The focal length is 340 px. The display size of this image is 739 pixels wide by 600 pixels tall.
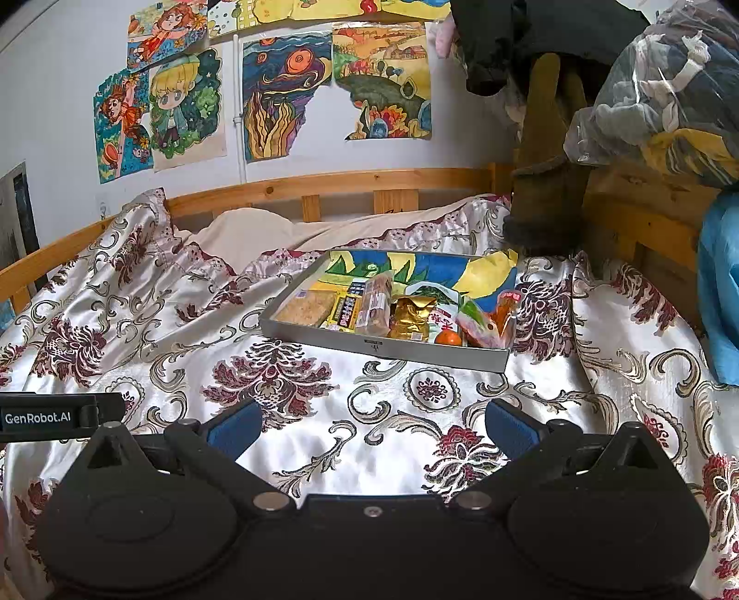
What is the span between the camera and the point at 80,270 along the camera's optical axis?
20.80 inches

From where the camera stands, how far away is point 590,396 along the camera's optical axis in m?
0.300

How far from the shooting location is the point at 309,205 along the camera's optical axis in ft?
2.869

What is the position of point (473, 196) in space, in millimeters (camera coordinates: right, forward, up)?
(246, 790, 300)

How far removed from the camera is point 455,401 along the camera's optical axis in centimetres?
35.8

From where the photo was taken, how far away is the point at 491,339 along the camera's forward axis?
388mm

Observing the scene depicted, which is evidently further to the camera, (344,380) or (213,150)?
(213,150)

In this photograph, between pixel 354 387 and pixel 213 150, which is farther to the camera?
pixel 213 150

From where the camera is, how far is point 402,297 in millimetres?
490

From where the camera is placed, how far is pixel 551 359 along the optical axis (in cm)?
38.2

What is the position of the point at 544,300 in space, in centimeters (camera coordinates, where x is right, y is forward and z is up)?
(24.7, 45.7, 2.6)

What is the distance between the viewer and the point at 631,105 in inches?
9.69

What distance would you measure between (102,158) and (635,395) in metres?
1.412

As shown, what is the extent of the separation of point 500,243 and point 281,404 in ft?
1.585

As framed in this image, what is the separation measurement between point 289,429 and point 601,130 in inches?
19.87

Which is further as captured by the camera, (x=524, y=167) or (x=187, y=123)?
(x=187, y=123)

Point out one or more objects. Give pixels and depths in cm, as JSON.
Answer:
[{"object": "metal tray", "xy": [393, 353], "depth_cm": 43.4}]

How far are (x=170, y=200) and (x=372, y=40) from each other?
0.732 meters
